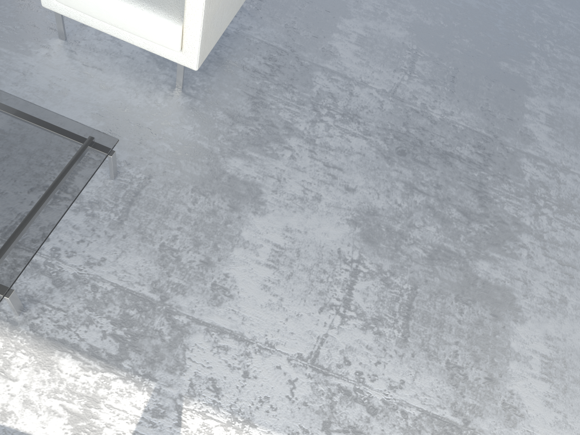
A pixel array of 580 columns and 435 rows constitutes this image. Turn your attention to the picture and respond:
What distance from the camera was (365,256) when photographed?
2.13 meters

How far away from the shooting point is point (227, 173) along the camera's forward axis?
2.19 m

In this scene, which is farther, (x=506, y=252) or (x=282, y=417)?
(x=506, y=252)

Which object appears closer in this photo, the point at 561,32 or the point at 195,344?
the point at 195,344

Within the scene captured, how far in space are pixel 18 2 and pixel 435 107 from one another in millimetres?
2175

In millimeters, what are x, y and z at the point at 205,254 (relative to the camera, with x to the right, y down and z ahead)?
(-328, 143, 1961)

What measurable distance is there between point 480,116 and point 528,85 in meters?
0.53

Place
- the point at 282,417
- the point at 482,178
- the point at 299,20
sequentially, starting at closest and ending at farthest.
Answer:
1. the point at 282,417
2. the point at 482,178
3. the point at 299,20

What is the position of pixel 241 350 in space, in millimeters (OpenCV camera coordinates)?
(-175, 475, 1795)

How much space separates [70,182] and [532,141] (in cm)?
238

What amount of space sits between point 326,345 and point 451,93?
1.71 metres

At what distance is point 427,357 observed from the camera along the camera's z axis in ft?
6.41

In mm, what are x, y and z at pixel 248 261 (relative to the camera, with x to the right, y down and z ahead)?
(-165, 174, 1988)

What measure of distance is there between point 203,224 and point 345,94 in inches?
43.8

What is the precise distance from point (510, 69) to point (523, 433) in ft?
7.13

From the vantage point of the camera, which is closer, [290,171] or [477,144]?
[290,171]

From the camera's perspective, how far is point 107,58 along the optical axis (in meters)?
2.38

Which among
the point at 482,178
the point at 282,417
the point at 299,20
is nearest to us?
the point at 282,417

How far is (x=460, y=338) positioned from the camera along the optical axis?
2.03 metres

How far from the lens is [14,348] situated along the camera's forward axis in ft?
5.33

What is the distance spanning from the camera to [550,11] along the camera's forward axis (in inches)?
143

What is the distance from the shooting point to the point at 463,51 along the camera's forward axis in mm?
3097

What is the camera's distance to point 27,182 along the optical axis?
5.68 feet
